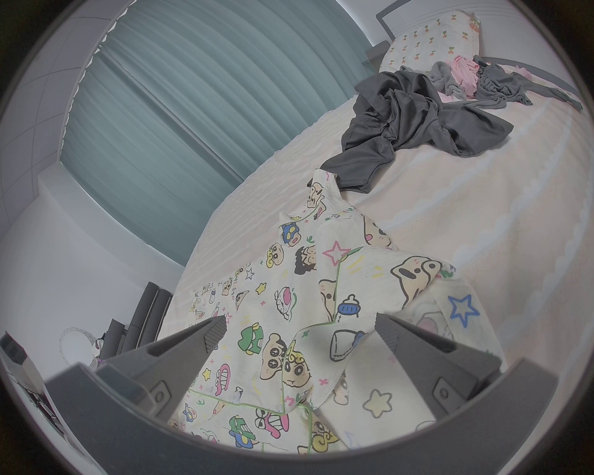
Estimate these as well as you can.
1. what depth is the spot at 404,237 at
14.9cm.
2. what depth is the spot at 247,114 at
103.2cm.
3. what depth is the spot at 215,132 at
108.0cm.
4. what depth is the spot at 204,246 at
75.3cm.
5. what depth is the spot at 411,230 at
14.7cm.
6. what depth is the spot at 308,150 at
56.1cm.
7. Checking: how far is the spot at 292,109 from my camera right now?
104.6cm.
